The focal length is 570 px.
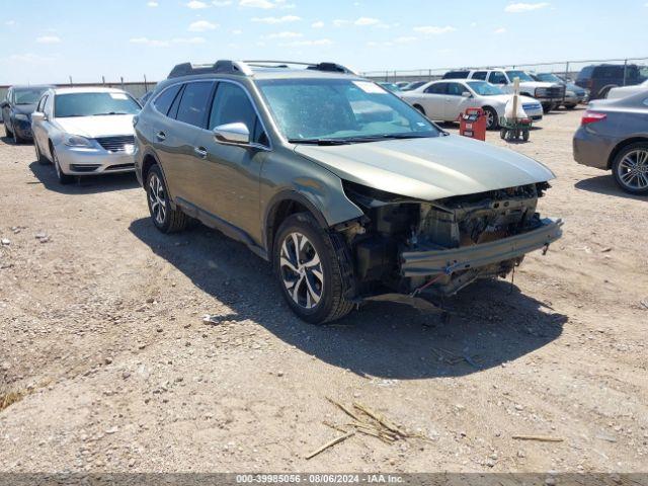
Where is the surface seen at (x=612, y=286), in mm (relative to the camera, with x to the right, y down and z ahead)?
(2594, 387, 5094)

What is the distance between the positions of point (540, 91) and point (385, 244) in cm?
2086

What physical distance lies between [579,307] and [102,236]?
540cm

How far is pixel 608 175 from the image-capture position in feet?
31.7

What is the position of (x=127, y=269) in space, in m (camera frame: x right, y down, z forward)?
(-2.03, 0.28, 5.84)

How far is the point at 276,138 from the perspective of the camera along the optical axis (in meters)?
4.46

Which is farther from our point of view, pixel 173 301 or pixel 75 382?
pixel 173 301

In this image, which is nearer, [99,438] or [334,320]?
[99,438]

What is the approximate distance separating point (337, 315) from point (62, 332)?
2.28m

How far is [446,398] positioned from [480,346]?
29.2 inches

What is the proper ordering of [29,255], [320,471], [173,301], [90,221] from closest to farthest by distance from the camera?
[320,471], [173,301], [29,255], [90,221]

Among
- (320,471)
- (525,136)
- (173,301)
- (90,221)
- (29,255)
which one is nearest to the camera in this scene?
(320,471)

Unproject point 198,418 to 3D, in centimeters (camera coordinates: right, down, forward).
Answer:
(-73, 102, 329)

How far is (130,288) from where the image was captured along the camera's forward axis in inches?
212

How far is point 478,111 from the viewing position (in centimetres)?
1390

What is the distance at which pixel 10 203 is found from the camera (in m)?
8.81

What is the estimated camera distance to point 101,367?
404cm

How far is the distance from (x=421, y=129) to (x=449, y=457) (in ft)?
10.2

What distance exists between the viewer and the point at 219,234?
6793mm

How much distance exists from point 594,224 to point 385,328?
3.85 metres

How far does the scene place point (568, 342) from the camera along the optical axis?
4090 mm

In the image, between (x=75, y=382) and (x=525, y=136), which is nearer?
(x=75, y=382)

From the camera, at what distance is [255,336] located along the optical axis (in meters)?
4.24
